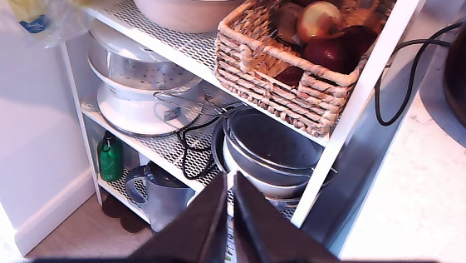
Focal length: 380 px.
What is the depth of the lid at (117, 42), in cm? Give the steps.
Physical size: about 14.3 cm
Endpoints: (92, 28), (152, 62)
Apparent size = sqrt((152 - 92)^2 + (62 - 28)^2) = 69 px
Distance from the camera = focal length * physical size / apparent size = 380 * 14.3 / 69 = 78.8 cm
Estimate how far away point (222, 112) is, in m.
0.81
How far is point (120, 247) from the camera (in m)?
1.21
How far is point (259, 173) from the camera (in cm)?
69.9
